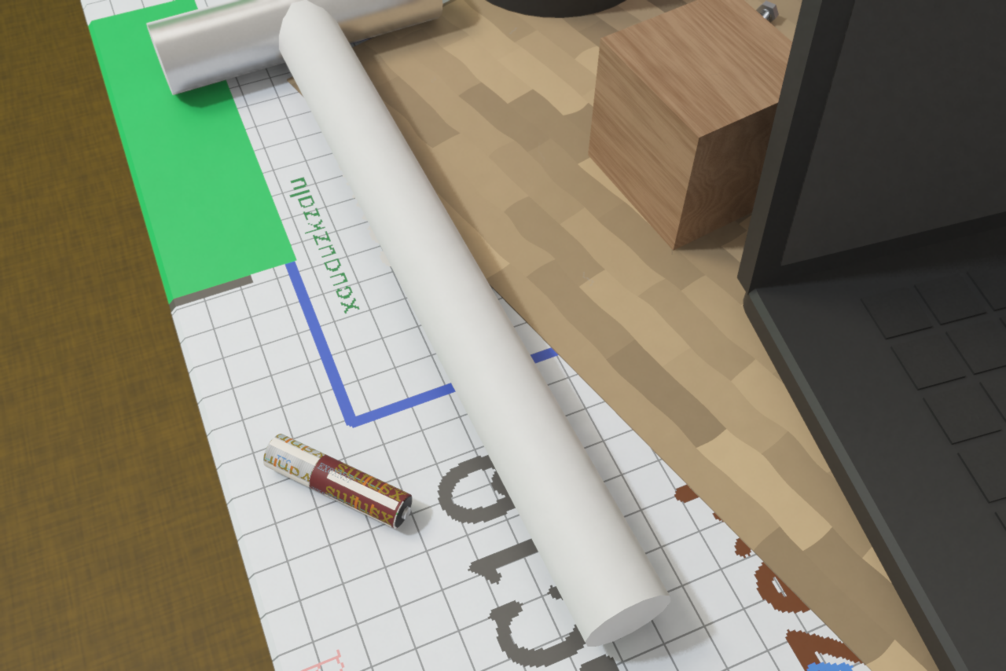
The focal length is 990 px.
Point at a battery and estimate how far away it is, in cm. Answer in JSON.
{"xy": [338, 480], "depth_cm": 27.9}
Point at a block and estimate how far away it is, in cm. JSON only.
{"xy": [688, 114], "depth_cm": 30.3}
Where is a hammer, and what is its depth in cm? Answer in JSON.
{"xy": [436, 285], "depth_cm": 30.0}
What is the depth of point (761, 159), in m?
0.326
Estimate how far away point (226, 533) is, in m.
1.194
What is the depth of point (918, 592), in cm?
26.1
